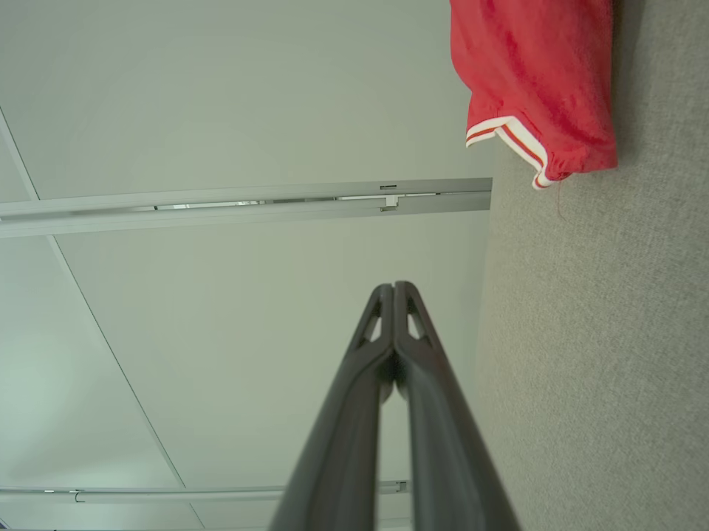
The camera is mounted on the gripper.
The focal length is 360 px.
Q: What distance separates the spot at [107, 94] from the camera, in cm?
A: 57.5
Q: Depth order question: does the spot at [325, 217] come after the spot at [472, 46] going away from the camera?
A: Yes.
Q: Estimate the camera's range to the spot at [637, 220]. Answer in cm.
A: 14.9
Q: What's the difference between how far the spot at [181, 298] is and how far the spot at [693, 478] is from the camera, in cm?
A: 61.1
Q: Find the distance between the spot at [148, 443] and the camera. Answer in cm.
A: 93.4
Q: Between the spot at [637, 220] and the spot at [148, 443], how far is it, in cm?
A: 111.1
Q: distance the spot at [325, 217] and the spot at [472, 46]
Answer in cm.
A: 47.3
